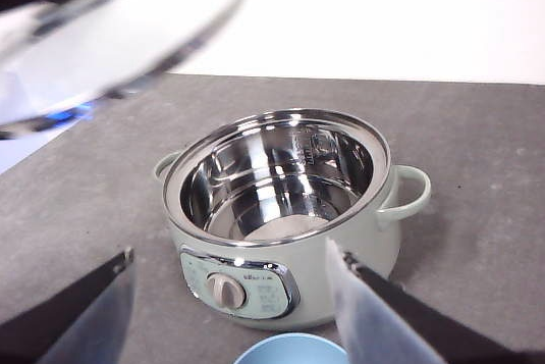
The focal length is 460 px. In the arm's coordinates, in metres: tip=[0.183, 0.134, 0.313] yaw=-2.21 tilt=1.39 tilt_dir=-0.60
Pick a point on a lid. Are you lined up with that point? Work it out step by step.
Lid: at (96, 36)
Spot straight below the gripper: below the picture
Gap right in the picture ≈ -0.086 m
Gap up in the picture ≈ 0.196 m
Picture right, in the arm's axes = (cos(yaw), sin(yaw)) = (cos(-2.21), sin(-2.21)) = (-0.597, -0.803)
Picture up, in the arm's axes = (-sin(yaw), cos(yaw)) = (0.803, -0.597)
Move = gap right × picture right + gap up × picture up = -0.086 × (-0.597, -0.803) + 0.196 × (0.803, -0.597) = (0.209, -0.048) m
Target = tip + move = (0.183, 0.134) + (0.209, -0.048) = (0.392, 0.086) m
Distance to move = √(0.209² + (-0.048)²) = 0.214 m
Lined up (within 0.02 m)? 0.214 ≥ 0.02, so no
